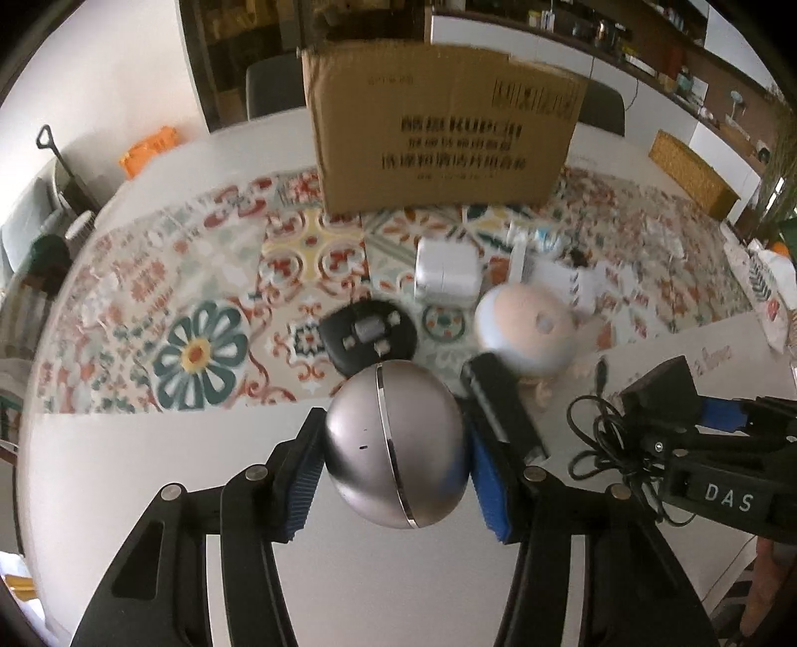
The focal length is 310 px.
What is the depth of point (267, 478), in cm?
7.2
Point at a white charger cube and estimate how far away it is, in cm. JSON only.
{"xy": [447, 266], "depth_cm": 19.3}
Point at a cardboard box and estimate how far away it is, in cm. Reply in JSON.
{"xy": [413, 122], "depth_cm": 19.3}
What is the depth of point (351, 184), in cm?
23.4
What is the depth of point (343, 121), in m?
0.18
